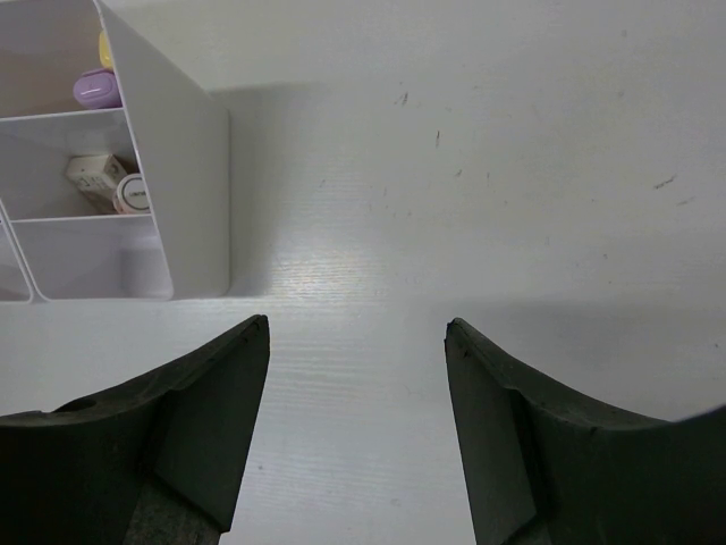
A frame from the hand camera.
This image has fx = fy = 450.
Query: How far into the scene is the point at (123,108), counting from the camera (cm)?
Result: 22.0 cm
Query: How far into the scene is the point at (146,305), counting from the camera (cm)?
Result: 34.0 cm
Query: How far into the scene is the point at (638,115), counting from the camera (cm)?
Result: 28.6 cm
